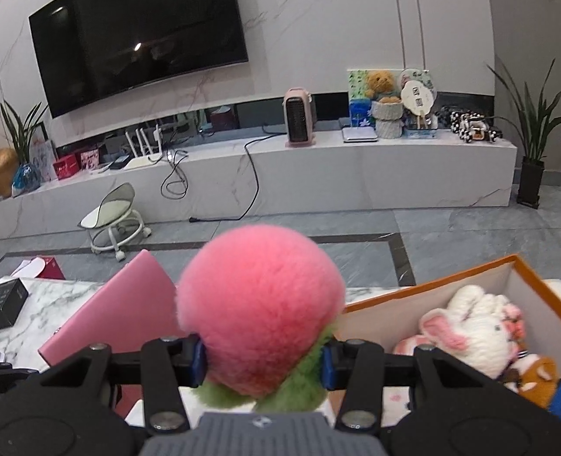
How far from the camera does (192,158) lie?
1438 millimetres

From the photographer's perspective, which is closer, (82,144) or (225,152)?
(225,152)

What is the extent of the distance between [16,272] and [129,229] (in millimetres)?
789

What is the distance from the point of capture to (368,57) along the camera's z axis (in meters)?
1.323

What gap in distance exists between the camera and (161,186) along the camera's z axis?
1.469 m

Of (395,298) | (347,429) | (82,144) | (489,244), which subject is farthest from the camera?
(82,144)

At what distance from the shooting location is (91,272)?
129.9cm

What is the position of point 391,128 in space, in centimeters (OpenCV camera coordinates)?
(48.7, -43.7, 133.0)

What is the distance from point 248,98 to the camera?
1.499m

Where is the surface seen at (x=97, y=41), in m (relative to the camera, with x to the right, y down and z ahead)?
(-0.913, -0.978, 1.277)

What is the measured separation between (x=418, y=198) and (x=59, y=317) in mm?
1385

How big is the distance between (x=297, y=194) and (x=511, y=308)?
1.234m

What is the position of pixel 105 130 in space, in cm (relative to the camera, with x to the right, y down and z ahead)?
(-100.3, -58.5, 164.6)

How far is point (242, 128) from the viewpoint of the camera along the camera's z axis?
1625 mm

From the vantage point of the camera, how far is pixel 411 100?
1295 millimetres

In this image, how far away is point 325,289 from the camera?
0.106 m

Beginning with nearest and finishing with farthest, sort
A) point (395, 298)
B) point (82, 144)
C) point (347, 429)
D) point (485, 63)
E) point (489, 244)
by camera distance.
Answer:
1. point (347, 429)
2. point (395, 298)
3. point (489, 244)
4. point (485, 63)
5. point (82, 144)

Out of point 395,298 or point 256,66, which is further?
point 256,66

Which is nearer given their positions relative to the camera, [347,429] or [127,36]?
[347,429]

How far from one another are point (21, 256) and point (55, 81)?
1097mm

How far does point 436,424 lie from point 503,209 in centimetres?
164.0

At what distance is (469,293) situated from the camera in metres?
0.253

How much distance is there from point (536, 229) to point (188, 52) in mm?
1759
